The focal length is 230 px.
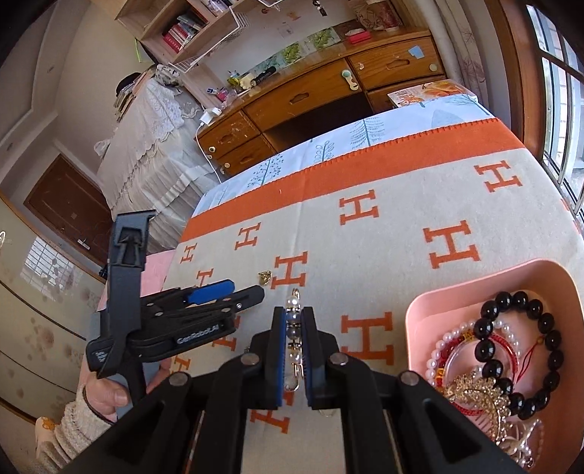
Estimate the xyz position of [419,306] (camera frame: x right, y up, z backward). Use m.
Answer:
(0.083, -0.044, -0.130)

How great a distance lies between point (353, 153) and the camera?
0.324 meters

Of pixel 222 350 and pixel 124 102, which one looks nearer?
pixel 222 350

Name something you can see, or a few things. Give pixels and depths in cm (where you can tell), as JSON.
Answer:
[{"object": "blanket", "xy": [386, 174], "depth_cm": 26.4}, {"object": "pink tray", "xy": [482, 282], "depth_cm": 10.6}, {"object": "black bead bracelet", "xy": [519, 344]}, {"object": "pearl pin", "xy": [293, 333], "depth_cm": 11.6}]

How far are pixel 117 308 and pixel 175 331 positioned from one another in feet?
0.147

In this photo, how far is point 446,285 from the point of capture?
15.5 cm

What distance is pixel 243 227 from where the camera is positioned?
37.5 centimetres

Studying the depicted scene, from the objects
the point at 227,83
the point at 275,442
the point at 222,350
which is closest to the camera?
the point at 275,442

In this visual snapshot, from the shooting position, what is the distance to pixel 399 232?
0.690 feet

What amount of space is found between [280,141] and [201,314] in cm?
104.3

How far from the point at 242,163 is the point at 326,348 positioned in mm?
1197

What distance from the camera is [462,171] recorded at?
20.1cm

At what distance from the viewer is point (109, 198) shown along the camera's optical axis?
5.684 feet

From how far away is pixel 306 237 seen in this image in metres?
0.281

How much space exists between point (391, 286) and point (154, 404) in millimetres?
189

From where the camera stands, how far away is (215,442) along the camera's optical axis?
38 mm

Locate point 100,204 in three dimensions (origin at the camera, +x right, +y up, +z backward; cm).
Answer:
(-268.7, 51.6, -240.0)

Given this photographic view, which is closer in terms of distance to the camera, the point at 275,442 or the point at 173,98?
the point at 275,442
